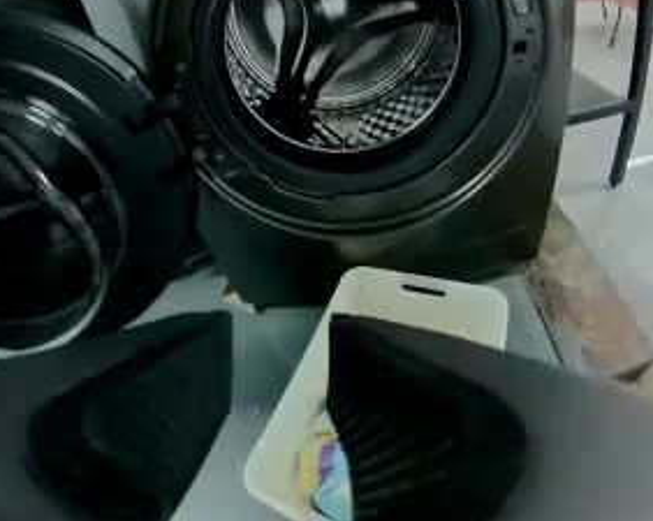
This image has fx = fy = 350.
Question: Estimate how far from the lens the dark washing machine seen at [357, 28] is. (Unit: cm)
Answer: Approximately 68.8 centimeters

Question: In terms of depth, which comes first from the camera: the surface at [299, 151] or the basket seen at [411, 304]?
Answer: The surface at [299, 151]

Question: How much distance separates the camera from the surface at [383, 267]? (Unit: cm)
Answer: Approximately 62.0 centimeters

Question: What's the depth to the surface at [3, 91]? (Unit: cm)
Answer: Approximately 24.1 centimeters

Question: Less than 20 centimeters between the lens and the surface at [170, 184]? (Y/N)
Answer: N

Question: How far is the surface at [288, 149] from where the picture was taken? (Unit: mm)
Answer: Approximately 482 millimeters

